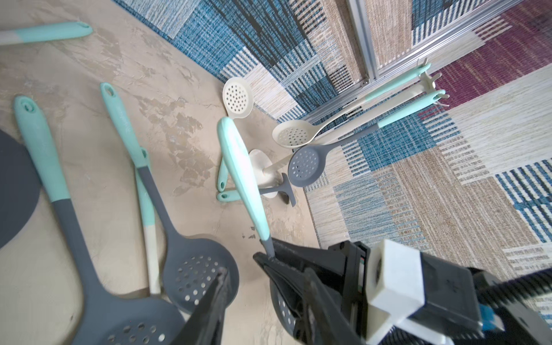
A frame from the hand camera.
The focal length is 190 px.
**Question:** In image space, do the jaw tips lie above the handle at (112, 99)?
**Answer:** Nope.

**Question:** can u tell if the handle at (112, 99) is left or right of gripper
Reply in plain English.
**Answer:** To grasp the handle at (112, 99), the jaws have to slide left.

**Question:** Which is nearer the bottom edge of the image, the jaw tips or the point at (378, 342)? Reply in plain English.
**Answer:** The point at (378, 342) is closer to the bottom edge than the jaw tips.

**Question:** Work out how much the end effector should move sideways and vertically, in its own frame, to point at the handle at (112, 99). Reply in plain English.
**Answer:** The alignment correction needed for the handle at (112, 99) in the end effector's frame is 7.8 in to the left and 1.9 in up.

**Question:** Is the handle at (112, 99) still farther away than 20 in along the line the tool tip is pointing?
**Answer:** Nope.

